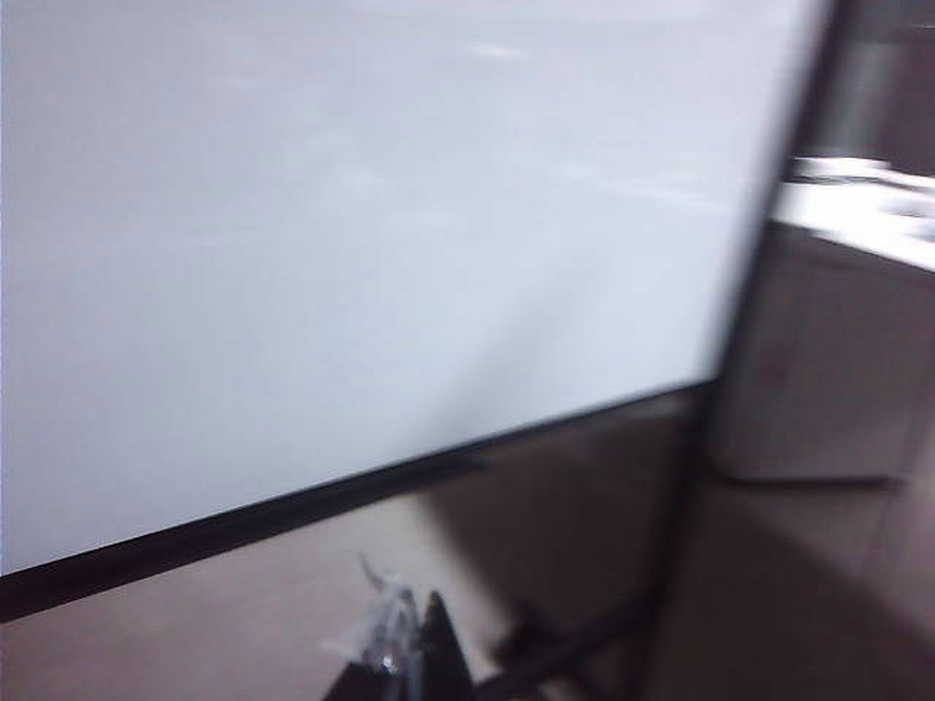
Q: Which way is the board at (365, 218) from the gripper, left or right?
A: Left
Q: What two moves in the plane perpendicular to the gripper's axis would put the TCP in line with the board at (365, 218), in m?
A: 0.071 meters left and 0.058 meters down
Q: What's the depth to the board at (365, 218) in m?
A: 0.446 meters
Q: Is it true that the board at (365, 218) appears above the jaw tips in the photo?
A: Yes
